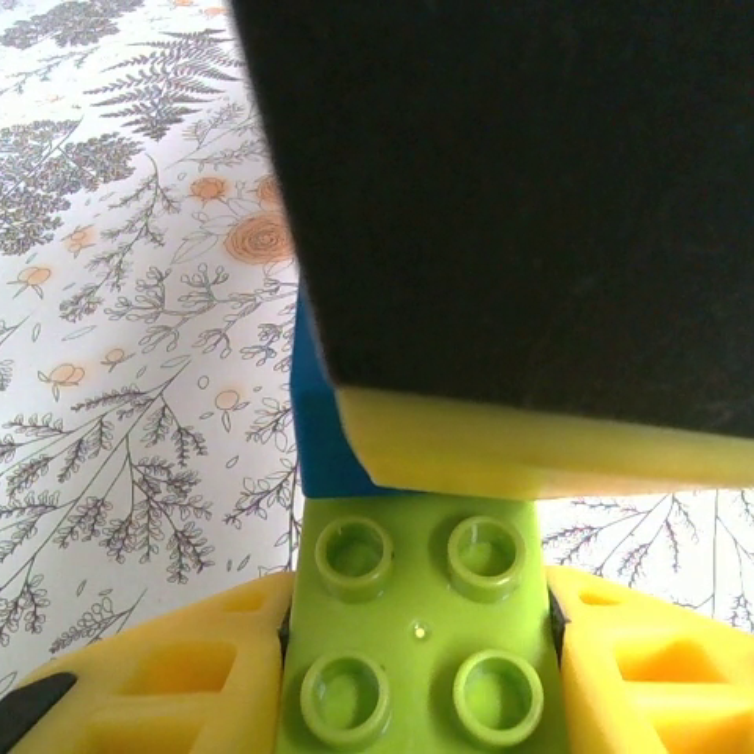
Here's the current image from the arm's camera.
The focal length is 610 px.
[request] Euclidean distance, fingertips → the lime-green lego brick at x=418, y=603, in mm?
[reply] 22
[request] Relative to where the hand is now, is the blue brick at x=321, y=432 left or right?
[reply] left
